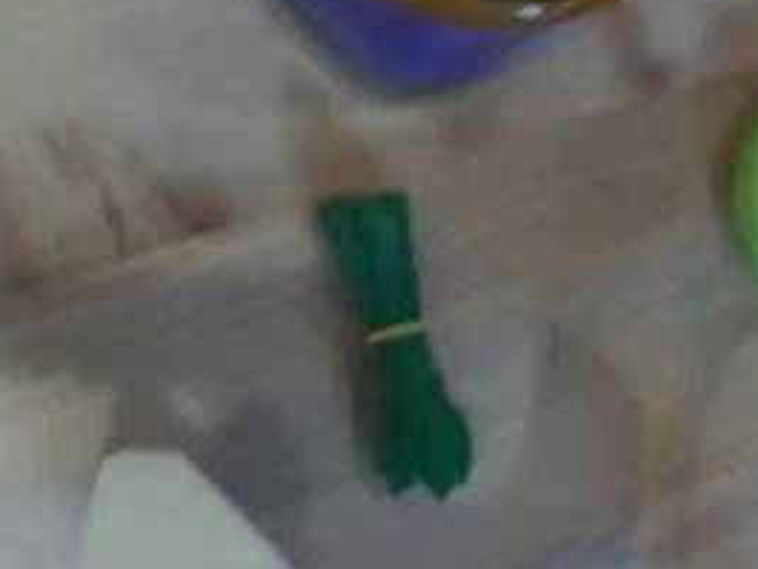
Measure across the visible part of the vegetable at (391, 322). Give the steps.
True span ≈ 10.5 cm
Endpoints: (362, 196), (432, 497)
Apparent span = √((432 − 362)² + (497 − 196)²) = 309 px
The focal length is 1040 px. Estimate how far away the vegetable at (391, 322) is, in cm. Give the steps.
Distance = focal length × true span ÷ apparent span = 1040 × 10.5 ÷ 309 = 35.3 cm
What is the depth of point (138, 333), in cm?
33.7
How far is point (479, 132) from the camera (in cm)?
37.4
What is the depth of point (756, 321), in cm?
39.3
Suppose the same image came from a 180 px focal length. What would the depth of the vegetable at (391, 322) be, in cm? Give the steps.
Distance = focal length × true span ÷ apparent span = 180 × 10.5 ÷ 309 = 6.1 cm
